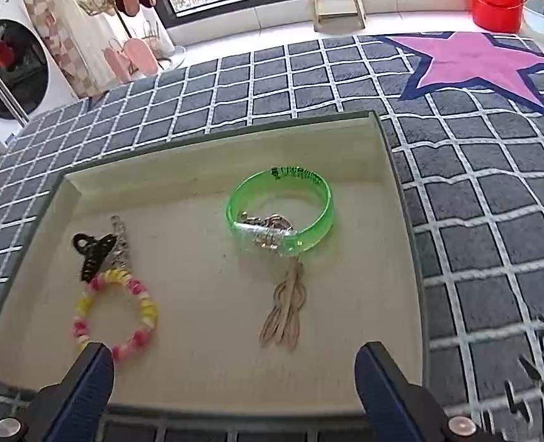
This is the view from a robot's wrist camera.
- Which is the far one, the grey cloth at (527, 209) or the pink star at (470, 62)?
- the pink star
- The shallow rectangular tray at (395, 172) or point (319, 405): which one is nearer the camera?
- point (319, 405)
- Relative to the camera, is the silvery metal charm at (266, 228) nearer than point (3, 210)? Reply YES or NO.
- YES
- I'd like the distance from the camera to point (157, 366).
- 21.5 cm
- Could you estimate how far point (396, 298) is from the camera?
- 21.3 cm
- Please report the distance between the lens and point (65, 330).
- 24.8 cm
